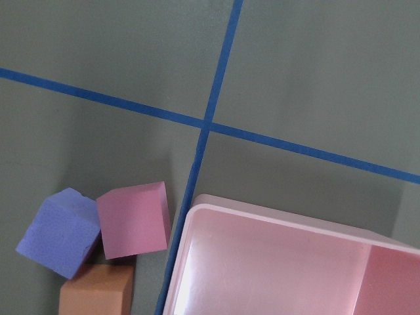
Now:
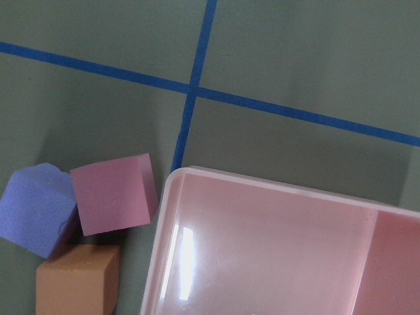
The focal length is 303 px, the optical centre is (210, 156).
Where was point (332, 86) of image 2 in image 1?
[333, 125]
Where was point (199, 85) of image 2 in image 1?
[213, 121]
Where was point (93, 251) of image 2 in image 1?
[110, 271]
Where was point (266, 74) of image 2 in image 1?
[274, 112]
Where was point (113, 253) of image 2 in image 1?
[128, 274]
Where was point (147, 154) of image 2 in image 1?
[163, 183]
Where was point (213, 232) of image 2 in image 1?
[221, 256]
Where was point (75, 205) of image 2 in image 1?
[99, 231]
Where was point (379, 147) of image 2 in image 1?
[375, 181]
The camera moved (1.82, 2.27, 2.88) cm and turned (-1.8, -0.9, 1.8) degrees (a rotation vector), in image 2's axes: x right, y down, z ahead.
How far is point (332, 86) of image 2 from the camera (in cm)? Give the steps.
Match in image 1: (333, 125)
Lens distortion: small
With the camera's turn undone = (333, 125) rotated by (1.8, 0.9, -1.8) degrees = (338, 111)
Parallax in y = 111 - 86 = 25 px
Pixels from centre = 111 - 156 = -45 px
Depth = (focal length · move down - pixels from centre · move ahead) / parallax = (303 · 2.27 - (-45) · 2.88) / 25 = (687.81 - (-129.6)) / 25 = 817.41 / 25 = 32.7 cm
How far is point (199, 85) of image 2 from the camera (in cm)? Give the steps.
Match in image 1: (213, 121)
Lens distortion: small
With the camera's turn undone = (213, 121) rotated by (1.8, 0.9, -1.8) degrees = (217, 111)
Parallax in y = 111 - 85 = 26 px
Pixels from centre = 111 - 156 = -45 px
Depth = (focal length · move down - pixels from centre · move ahead) / parallax = (303 · 2.27 - (-45) · 2.88) / 26 = (687.81 - (-129.6)) / 26 = 817.41 / 26 = 31.4 cm
